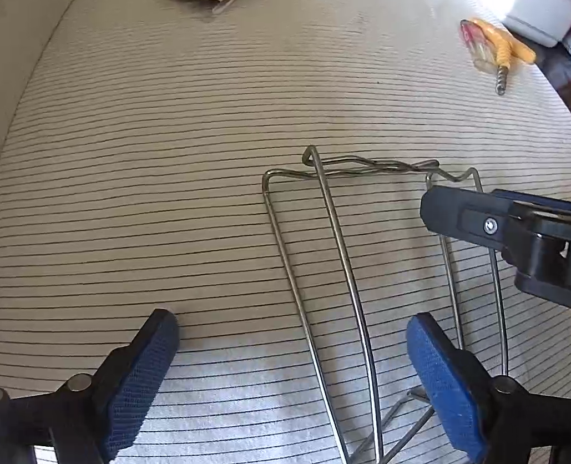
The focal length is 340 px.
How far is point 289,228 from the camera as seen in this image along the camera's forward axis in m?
0.14

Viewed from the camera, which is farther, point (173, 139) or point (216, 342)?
point (173, 139)

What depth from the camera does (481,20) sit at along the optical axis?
0.26 meters

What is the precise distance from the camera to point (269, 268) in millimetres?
136

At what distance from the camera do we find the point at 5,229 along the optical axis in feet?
0.41

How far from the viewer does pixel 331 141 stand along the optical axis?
0.17 m

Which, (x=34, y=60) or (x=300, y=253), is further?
(x=34, y=60)

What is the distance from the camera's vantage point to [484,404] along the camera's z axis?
0.202 feet

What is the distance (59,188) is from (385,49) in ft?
0.74

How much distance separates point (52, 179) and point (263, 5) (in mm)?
195

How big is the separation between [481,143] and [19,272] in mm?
263

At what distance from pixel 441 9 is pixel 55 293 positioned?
38.8 centimetres

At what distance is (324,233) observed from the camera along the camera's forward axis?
0.15 m

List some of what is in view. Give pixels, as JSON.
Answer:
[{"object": "wire rack", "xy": [364, 327]}]

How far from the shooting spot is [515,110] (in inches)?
8.24

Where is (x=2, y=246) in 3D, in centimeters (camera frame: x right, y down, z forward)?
(-13.6, 0.9, 12.2)

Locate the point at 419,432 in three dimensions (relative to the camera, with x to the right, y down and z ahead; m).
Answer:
(0.053, 0.082, 0.113)

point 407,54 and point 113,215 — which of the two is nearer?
point 113,215
